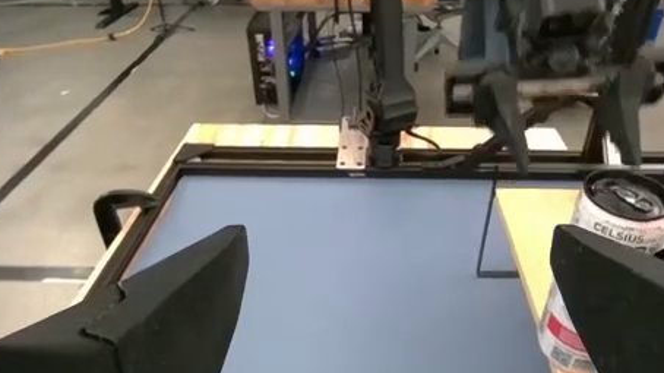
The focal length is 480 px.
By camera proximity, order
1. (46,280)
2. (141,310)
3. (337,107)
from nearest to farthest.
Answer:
(141,310), (46,280), (337,107)

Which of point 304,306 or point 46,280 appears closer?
point 304,306

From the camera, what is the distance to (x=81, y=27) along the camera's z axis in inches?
156.21

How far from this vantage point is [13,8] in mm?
4499

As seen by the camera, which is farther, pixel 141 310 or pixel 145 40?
pixel 145 40

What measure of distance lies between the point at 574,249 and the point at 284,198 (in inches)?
29.18

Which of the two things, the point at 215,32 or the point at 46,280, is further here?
the point at 215,32

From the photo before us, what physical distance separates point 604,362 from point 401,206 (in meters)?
0.716

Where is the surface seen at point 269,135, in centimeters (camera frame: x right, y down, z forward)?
(-12.7, -10.6, 98.0)

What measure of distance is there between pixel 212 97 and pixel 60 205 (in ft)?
3.681

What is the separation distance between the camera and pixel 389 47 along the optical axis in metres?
0.717

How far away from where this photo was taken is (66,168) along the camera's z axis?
2.315 metres

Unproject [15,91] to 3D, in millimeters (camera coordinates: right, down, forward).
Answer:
(-1991, -601, 3039)

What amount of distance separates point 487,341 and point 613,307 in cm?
55.2

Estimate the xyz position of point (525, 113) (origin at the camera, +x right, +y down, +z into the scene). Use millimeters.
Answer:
(170, -64, 405)

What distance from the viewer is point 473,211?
30.90 inches

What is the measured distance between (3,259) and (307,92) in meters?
1.644

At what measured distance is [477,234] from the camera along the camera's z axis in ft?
2.425

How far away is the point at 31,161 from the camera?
2375 millimetres

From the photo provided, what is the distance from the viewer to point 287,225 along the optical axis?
768 millimetres

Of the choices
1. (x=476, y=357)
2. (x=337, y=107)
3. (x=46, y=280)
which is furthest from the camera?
(x=337, y=107)

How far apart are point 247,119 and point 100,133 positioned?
2.569 feet

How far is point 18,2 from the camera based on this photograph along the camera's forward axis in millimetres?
4627
